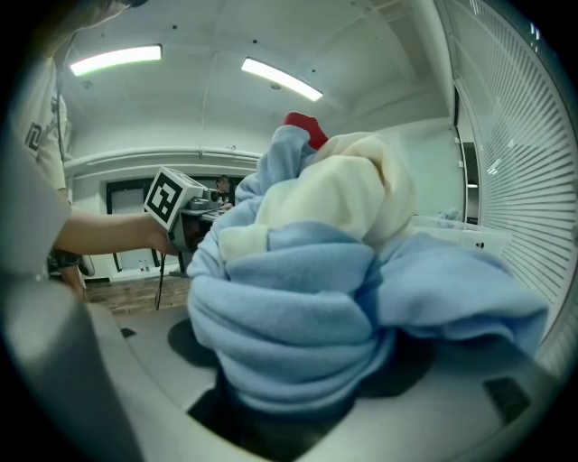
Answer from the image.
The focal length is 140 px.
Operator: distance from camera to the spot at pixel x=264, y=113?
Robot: Roughly 240.7 centimeters
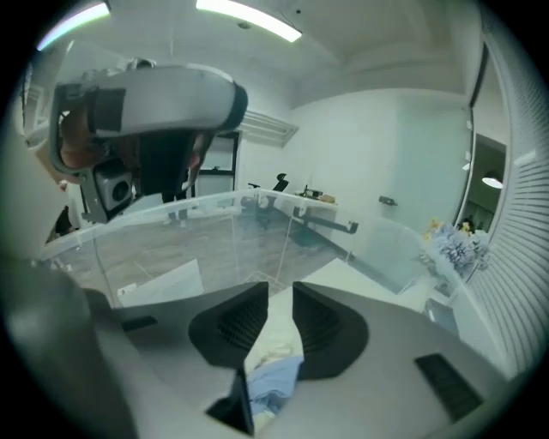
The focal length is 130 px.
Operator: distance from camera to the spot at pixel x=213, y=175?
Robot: Roughly 261.4 centimeters
